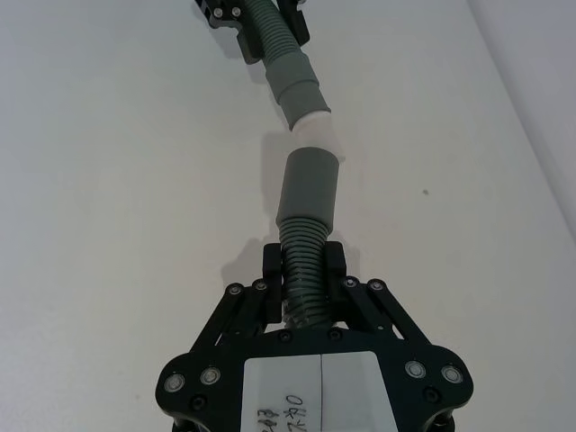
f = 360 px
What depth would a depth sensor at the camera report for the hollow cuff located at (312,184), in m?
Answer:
0.174
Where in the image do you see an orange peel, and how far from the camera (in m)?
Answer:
orange peel not found
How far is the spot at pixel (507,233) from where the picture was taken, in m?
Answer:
0.269
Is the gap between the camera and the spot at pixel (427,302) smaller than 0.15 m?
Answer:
no
